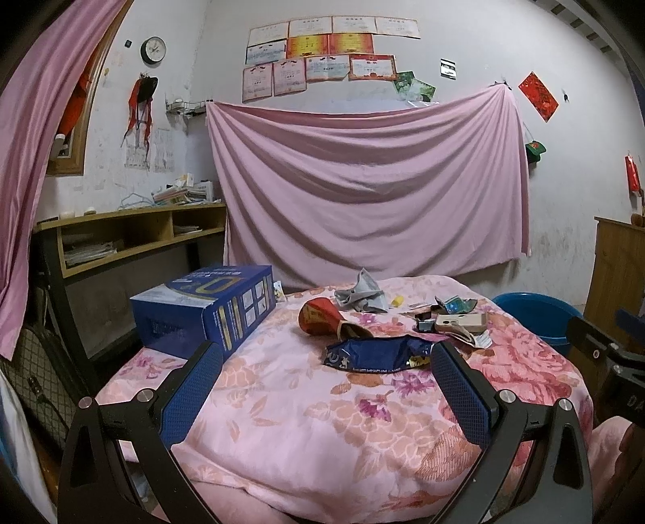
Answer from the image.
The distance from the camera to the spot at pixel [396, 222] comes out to 1.219 m.
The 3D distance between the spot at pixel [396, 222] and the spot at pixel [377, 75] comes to 0.885 m.
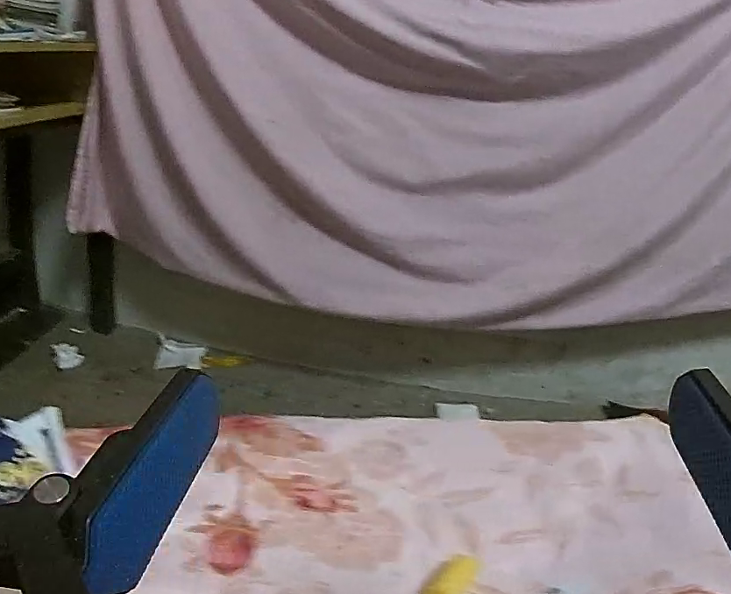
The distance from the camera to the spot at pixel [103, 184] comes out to 1.048 m.
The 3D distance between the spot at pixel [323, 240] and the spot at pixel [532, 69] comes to 0.513 m.
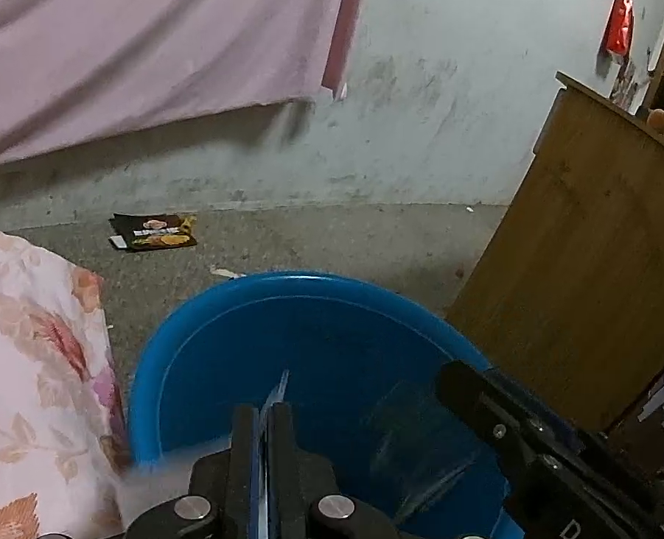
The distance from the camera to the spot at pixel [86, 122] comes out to 0.813 m.
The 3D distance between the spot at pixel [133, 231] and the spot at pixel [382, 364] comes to 0.898 m.
